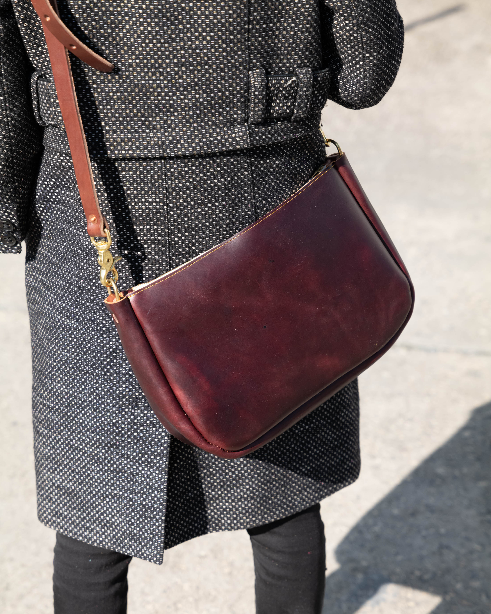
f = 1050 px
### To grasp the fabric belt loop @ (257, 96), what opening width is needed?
about 0.02 metres

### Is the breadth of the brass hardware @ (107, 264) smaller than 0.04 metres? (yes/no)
yes

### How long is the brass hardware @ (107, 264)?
about 0.09 metres

